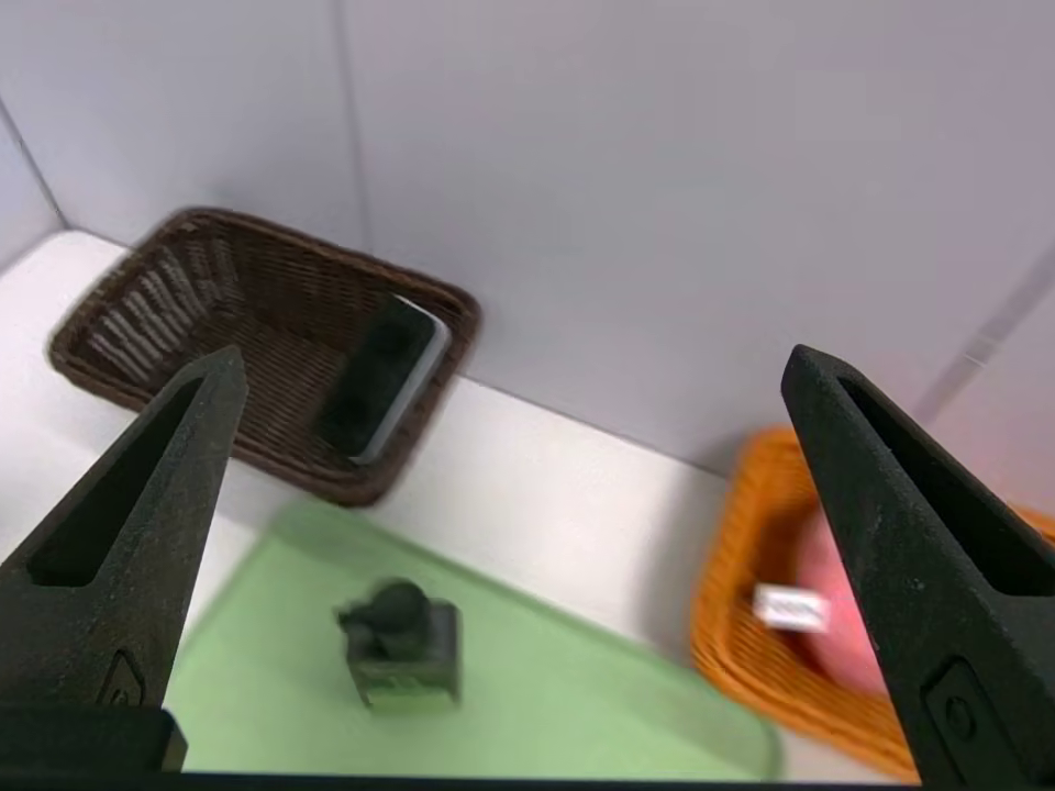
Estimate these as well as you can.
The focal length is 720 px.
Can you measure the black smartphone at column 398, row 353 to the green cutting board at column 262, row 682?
249 mm.
